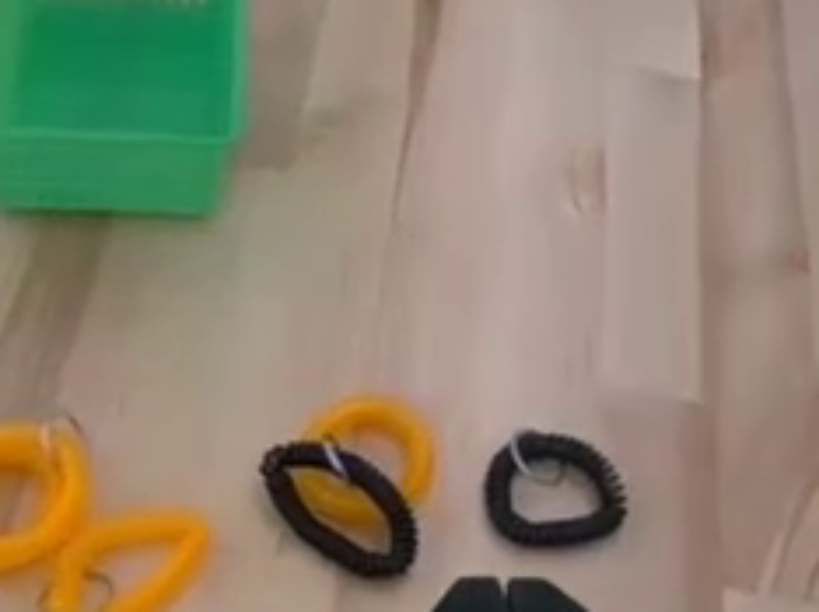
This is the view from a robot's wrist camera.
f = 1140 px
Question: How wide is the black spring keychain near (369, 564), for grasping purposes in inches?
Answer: 1.4 inches

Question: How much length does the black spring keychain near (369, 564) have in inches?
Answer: 2.5 inches

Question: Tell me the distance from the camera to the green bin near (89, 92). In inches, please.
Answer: 19.5 inches

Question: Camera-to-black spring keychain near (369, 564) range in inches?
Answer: 15.4 inches

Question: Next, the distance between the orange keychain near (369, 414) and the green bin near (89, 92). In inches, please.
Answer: 7.9 inches

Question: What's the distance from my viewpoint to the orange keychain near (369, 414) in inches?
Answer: 16.7 inches

